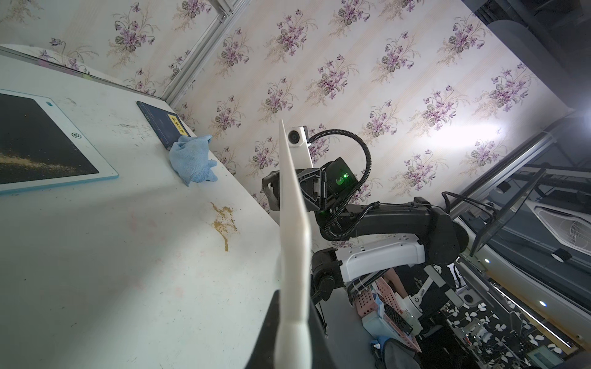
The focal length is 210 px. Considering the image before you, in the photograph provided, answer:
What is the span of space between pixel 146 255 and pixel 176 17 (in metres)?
0.680

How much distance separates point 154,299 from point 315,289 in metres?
0.322

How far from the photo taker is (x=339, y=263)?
1.572 feet

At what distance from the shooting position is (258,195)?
862 mm

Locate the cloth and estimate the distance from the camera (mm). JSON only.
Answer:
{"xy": [191, 163], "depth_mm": 516}

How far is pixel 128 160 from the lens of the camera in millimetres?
431

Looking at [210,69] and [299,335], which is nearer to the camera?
[299,335]

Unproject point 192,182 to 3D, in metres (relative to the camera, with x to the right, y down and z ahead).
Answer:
(-0.265, 0.002, 0.551)

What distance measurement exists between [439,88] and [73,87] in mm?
1039

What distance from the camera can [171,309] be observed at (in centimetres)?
29.6

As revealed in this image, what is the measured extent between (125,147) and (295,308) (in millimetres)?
534

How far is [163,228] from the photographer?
0.381 metres

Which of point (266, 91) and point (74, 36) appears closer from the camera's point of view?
point (74, 36)

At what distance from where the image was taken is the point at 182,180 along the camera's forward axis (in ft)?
1.715

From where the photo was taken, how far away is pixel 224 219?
21.51 inches

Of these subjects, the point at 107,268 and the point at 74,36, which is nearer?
the point at 107,268

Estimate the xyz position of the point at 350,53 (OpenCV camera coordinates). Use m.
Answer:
(0.211, -0.437, 0.747)

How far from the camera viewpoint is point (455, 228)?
0.451 metres
